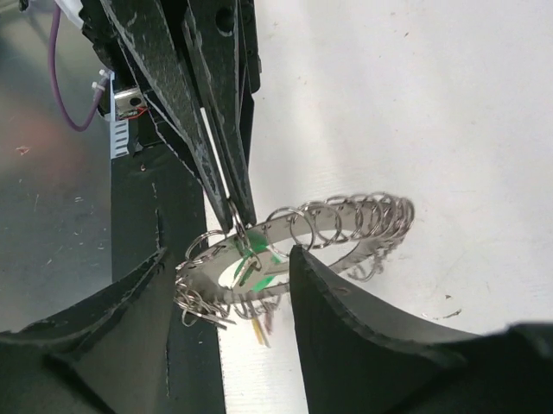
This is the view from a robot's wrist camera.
**Question:** With +z pointing forward from the camera, does the yellow-tagged key at pixel (261, 329) have the greater z coordinate compared with the green tag at pixel (258, 236)?
**Answer:** Yes

**Question:** Suppose a depth-based mist overlay is applied to the picture. Which of the yellow-tagged key at pixel (261, 329) or the green tag at pixel (258, 236) would be hidden more by the mist?
**Answer:** The yellow-tagged key

